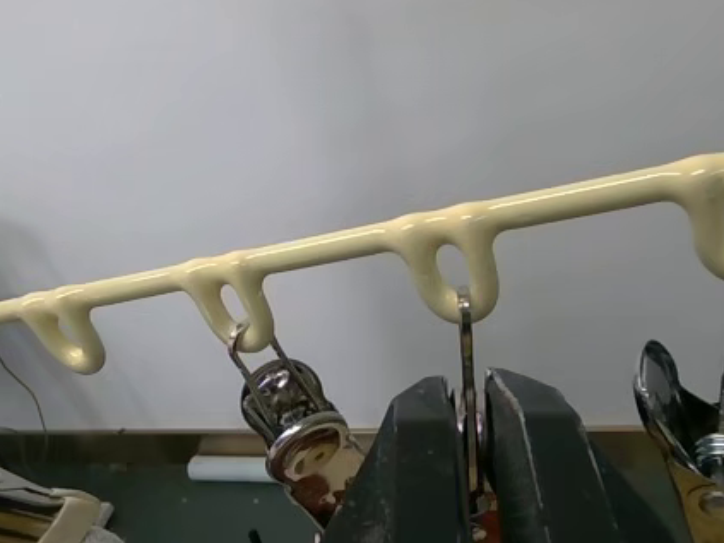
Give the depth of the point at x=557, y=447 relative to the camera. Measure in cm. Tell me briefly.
Relative to the camera, the point at x=557, y=447 sits at a depth of 7.5 centimetres.

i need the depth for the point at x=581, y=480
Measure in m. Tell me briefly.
Seen from the camera, the point at x=581, y=480 lies at a depth of 0.070 metres.

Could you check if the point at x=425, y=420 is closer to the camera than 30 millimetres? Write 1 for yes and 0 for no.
0

